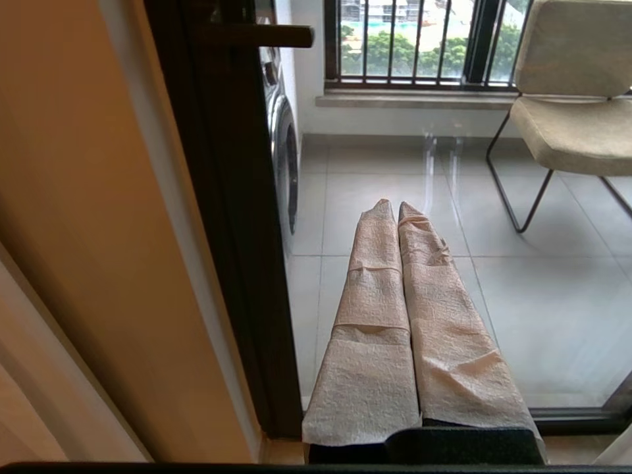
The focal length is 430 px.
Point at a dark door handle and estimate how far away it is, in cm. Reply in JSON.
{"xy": [266, 34], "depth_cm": 40.1}
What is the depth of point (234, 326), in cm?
76.2
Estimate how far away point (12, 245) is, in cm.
52.4
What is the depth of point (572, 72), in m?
1.659
